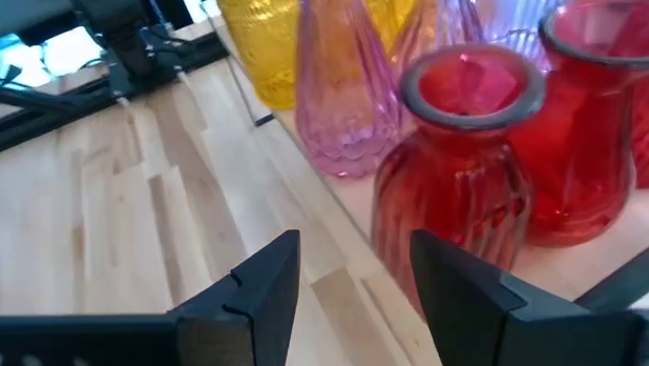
Query: How far off is the point at (70, 291) from whoever took this picture? Answer in a sentence.
Result: The camera is 14.8 inches from the point at (70, 291).
Query: what depth is the point at (101, 188) at
Tell me briefly.
Result: Depth: 18.5 inches.
Query: Of the two, the point at (41, 290) and the point at (141, 163), which one is farther back? Tell me briefly.
Result: The point at (141, 163).
